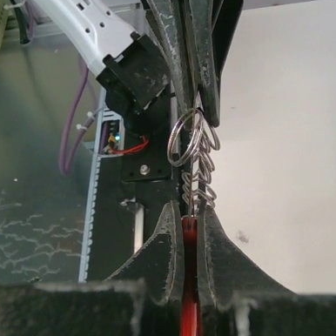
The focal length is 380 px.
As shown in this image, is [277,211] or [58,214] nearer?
[277,211]

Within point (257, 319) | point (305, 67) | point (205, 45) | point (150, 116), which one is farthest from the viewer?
point (305, 67)

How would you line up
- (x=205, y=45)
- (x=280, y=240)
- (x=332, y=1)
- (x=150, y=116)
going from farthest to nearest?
(x=332, y=1), (x=150, y=116), (x=280, y=240), (x=205, y=45)

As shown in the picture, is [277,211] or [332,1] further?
[332,1]

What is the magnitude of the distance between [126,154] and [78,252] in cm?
15.2

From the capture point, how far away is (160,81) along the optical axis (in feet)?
1.536

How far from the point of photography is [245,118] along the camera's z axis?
1.837ft

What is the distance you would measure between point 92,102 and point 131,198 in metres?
0.200

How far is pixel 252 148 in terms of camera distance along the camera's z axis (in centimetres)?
52.9

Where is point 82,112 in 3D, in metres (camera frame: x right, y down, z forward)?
(-0.138, -0.090, 0.624)

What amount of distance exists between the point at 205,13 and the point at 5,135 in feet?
1.831

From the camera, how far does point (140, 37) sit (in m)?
0.465

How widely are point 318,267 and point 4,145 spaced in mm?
497

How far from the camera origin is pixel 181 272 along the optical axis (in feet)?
0.280

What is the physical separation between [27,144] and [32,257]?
19.3 centimetres

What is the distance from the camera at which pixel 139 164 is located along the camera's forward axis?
540 mm

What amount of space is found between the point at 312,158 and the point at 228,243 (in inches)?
17.37

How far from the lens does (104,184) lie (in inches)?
21.20

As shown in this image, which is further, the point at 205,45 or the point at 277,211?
the point at 277,211

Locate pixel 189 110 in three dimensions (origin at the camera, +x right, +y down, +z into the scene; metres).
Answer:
(0.009, -0.023, 0.149)

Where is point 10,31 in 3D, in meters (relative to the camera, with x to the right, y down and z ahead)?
(-0.318, -0.275, 0.781)

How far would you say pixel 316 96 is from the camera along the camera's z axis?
0.554 metres

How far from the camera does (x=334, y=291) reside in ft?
1.346
